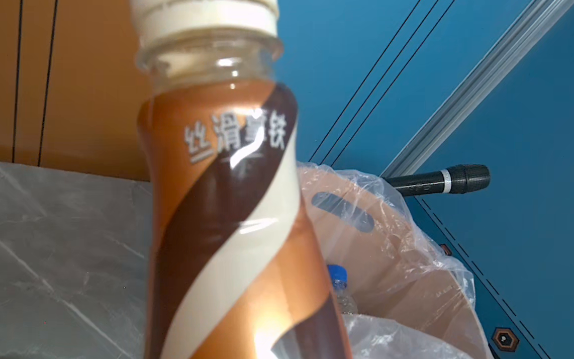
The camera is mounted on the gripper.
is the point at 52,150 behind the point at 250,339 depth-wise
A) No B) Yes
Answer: B)
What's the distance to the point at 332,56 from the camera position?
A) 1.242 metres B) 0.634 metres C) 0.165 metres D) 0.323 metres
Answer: B)
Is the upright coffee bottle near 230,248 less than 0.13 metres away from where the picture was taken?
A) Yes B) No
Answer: A)
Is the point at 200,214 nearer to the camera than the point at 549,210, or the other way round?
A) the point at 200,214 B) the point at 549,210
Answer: A)
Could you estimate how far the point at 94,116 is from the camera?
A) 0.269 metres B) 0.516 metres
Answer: B)
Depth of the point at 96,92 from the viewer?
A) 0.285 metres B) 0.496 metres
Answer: B)
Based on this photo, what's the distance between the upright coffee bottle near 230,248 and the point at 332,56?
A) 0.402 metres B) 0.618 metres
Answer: B)
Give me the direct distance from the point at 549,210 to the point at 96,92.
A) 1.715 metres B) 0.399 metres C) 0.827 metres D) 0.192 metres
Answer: C)
